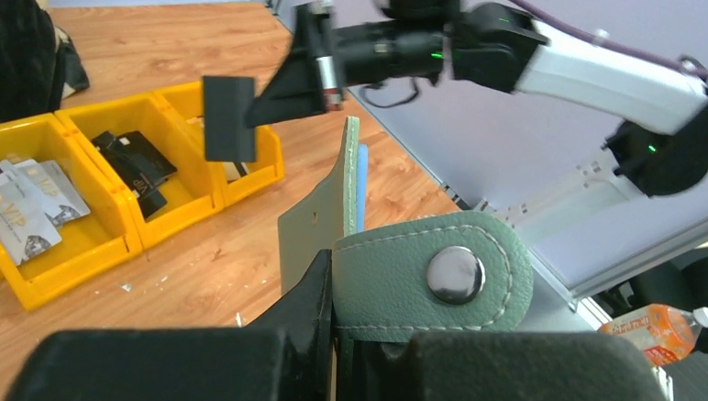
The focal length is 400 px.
Give me the depth of the point at (x=448, y=117).
[A] 1385 mm
[B] 910 mm
[C] 599 mm
Answer: B
Seen from the camera, which is farther off, the point at (x=694, y=365) or the point at (x=633, y=250)?
[A] the point at (x=694, y=365)
[B] the point at (x=633, y=250)
Answer: A
At what distance from the camera does the point at (x=205, y=114) appear?
[A] 386 mm
[B] 583 mm
Answer: A
Depth to the point at (x=317, y=58), please.
[A] 516 mm
[B] 368 mm
Answer: B
Can you estimate how far the point at (x=633, y=250) is from the point at (x=448, y=117)?
[A] 465 mm
[B] 928 mm
[C] 233 mm
Answer: A
distance from camera to the point at (x=34, y=68)?
[A] 231 mm
[B] 939 mm
[C] 466 mm
[D] 115 mm
Answer: C
From the camera, how far is the point at (x=595, y=31)?
[A] 2780 mm
[B] 1101 mm
[C] 1749 mm
[D] 692 mm
Answer: D
how far is the point at (x=34, y=68) from the point at (x=595, y=31) in real life
[A] 1424 mm
[B] 842 mm
Answer: B
